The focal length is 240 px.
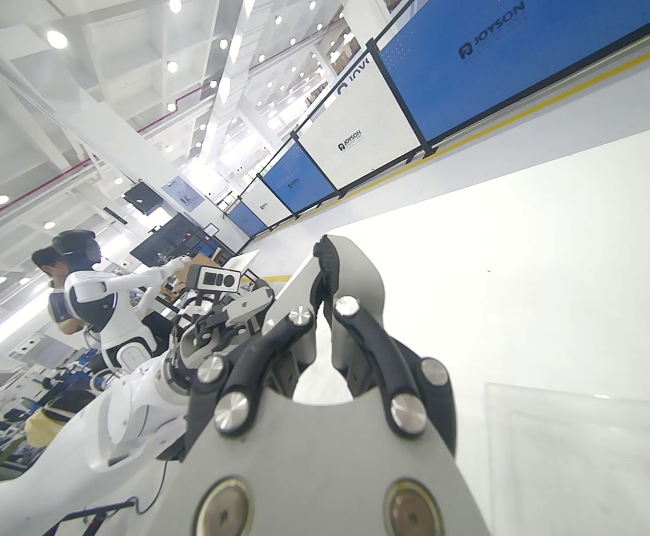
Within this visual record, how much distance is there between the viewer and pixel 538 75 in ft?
5.140

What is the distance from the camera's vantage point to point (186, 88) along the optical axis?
5965 mm

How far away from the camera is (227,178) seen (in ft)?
22.270

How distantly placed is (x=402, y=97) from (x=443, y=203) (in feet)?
6.827

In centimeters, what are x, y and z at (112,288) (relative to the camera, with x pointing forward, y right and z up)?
(129.0, -124.4, -18.9)

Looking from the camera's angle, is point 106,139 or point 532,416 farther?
point 106,139

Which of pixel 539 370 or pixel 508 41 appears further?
pixel 508 41

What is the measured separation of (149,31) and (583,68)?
23.804ft

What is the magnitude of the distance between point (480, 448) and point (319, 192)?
3.321m

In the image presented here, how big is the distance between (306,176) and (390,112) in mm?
1394

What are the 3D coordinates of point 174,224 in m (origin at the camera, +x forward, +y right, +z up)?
(3.966, -2.716, 0.550)

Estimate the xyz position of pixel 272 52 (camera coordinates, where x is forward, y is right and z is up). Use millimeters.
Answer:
(6465, -1607, 5783)

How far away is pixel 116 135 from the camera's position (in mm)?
4453

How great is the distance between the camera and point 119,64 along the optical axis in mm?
4750

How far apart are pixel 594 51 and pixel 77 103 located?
7.002m

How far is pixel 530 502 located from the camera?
15.5 centimetres

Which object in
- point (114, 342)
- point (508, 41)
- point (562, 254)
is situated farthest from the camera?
point (508, 41)

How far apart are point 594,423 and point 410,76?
241.2 centimetres

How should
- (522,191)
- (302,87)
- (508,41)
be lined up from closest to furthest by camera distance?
(522,191)
(508,41)
(302,87)

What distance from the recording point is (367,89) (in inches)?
83.14

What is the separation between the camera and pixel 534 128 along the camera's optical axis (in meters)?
1.453

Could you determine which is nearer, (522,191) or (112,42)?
(522,191)

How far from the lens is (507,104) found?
175.3cm
